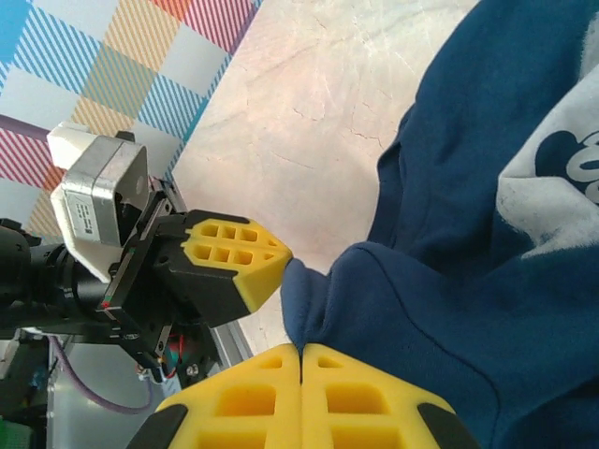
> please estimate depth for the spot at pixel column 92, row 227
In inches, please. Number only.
7.0
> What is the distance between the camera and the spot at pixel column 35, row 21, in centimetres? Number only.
49.2
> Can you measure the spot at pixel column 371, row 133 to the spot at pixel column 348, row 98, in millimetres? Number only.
56
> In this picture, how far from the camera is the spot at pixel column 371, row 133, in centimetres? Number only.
32.3
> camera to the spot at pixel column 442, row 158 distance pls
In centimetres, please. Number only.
24.0
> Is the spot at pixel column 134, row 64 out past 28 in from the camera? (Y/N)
N.
